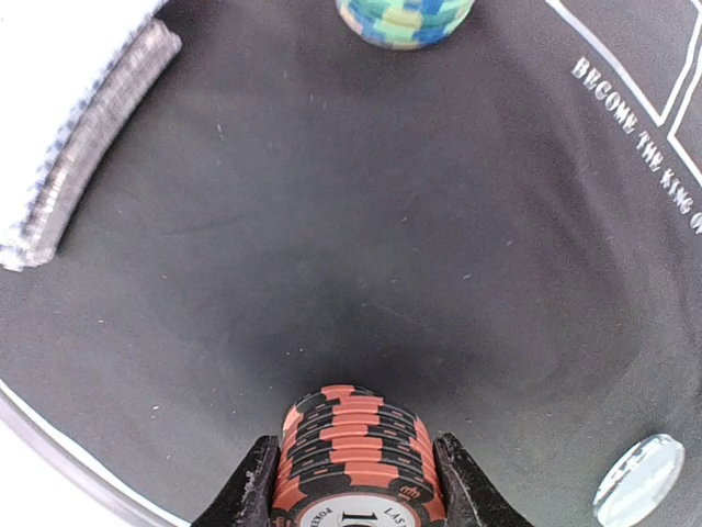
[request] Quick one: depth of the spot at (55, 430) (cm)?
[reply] 11.0
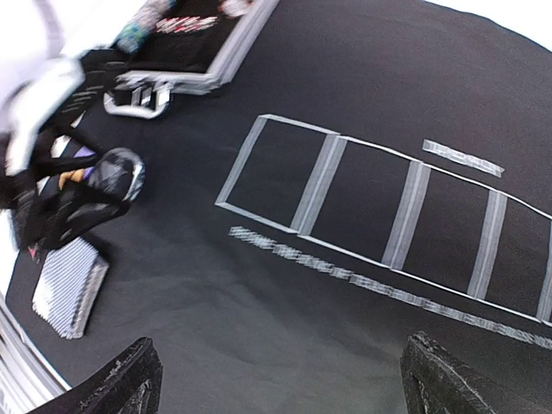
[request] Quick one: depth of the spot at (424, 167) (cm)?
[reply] 22.6
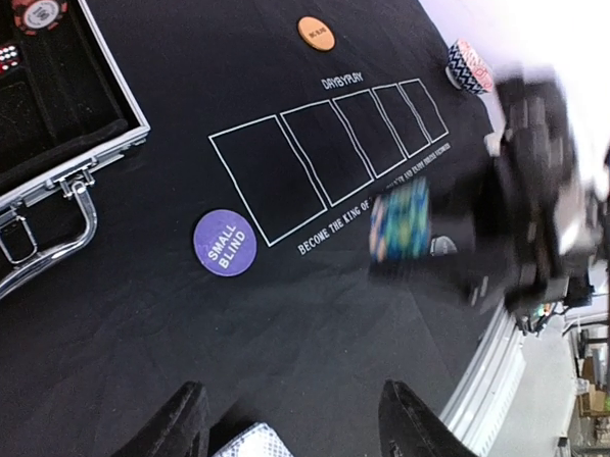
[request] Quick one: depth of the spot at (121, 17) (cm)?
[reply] 22.3
